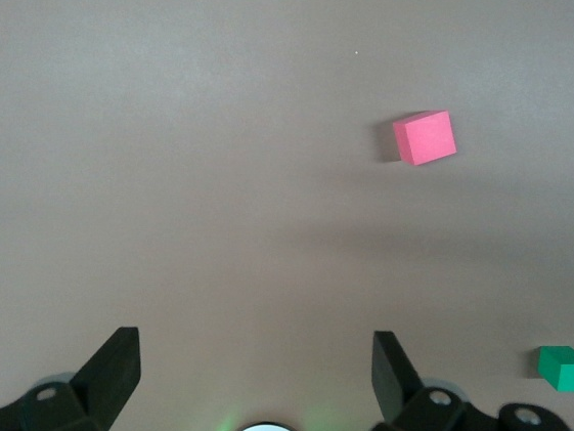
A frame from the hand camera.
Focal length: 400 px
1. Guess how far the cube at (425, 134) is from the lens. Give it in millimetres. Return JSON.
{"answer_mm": 530}
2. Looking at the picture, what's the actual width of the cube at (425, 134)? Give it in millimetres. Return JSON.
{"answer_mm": 75}
